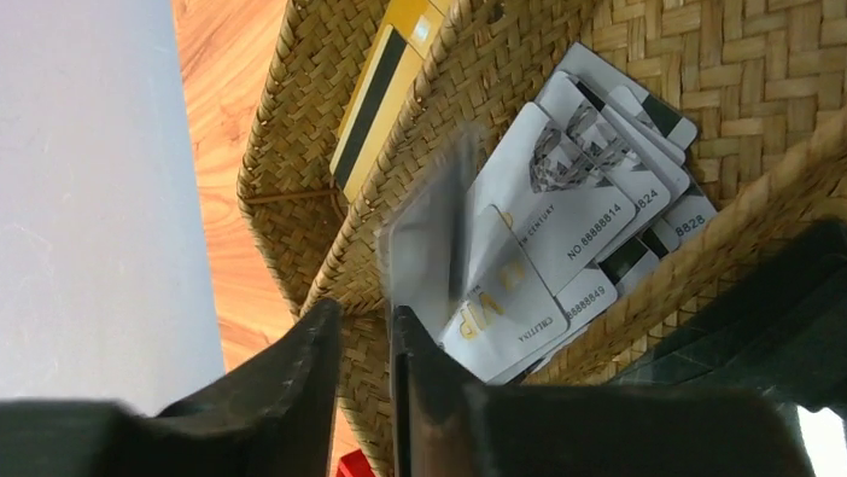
Which way should a virtual pan shift the view, left or right, so that the basket at [760, 40] drifts toward the centre?
=> Right.
If this image were rotated 180 degrees, which side of the white card at [565, 208] would the gripper be on, right or left?
=> Right.
To reach the white card at [565, 208] from the image centre, should the gripper move towards or away from the image's left edge?
=> Away from.
